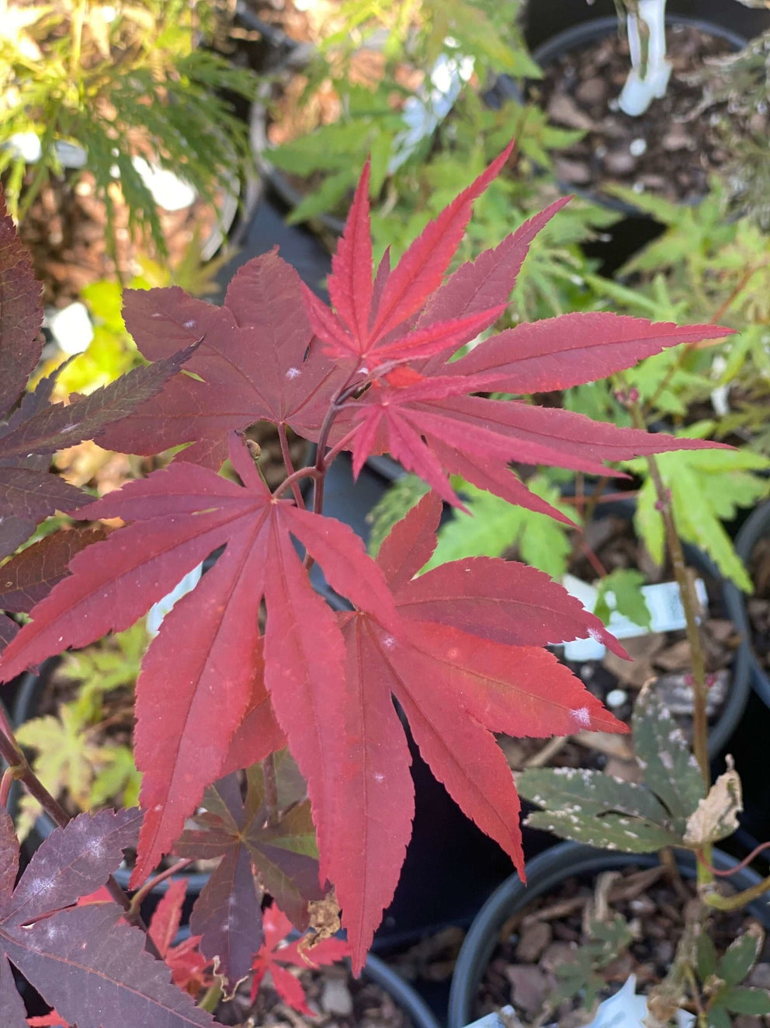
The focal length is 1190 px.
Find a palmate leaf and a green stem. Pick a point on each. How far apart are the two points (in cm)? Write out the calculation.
Palmate leaf: at (445, 703), depth: about 29.4 cm
Green stem: at (687, 608), depth: about 39.8 cm
Offset in the image plane: about 8.7 cm
Depth offset = 39.8 - 29.4 = 10.4 cm
Straight-line distance = sqrt(offset in the image plane^2 + depth offset^2) = sqrt(8.7^2 + 10.4^2) = 13.6 cm
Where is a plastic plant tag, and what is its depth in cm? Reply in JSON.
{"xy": [622, 625], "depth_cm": 52.7}
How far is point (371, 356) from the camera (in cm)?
27.3
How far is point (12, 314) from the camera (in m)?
0.279
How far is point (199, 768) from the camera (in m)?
0.269
